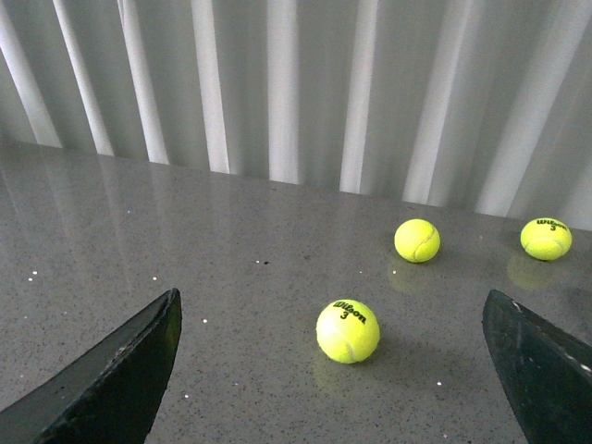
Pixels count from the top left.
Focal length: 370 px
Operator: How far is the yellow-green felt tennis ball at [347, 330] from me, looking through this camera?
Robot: It's 0.376 meters away.
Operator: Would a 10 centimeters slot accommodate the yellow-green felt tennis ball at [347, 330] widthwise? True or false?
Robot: true
